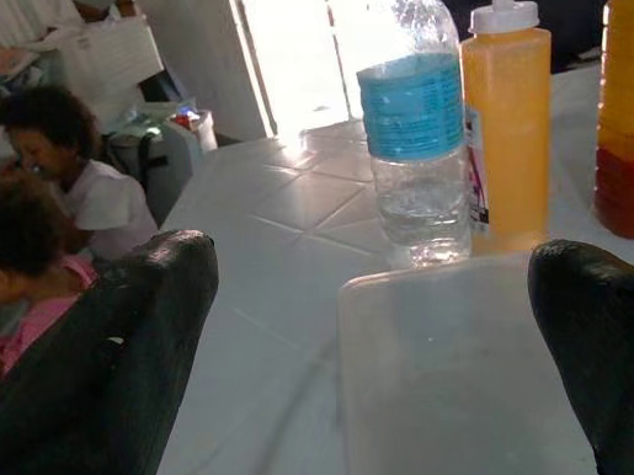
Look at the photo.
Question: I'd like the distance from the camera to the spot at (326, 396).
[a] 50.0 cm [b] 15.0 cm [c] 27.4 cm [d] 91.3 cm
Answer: c

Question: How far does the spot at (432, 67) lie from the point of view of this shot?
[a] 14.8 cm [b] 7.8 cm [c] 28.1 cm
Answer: c

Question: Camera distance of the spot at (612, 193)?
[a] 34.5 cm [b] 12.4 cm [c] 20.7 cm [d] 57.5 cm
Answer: a

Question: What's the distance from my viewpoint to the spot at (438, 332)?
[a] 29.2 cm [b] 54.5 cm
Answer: a

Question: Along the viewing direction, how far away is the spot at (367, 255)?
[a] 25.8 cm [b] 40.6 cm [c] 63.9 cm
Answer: b

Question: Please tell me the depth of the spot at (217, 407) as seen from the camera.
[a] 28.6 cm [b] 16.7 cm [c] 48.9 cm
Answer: a

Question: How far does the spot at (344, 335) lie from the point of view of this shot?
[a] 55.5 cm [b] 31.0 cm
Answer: b

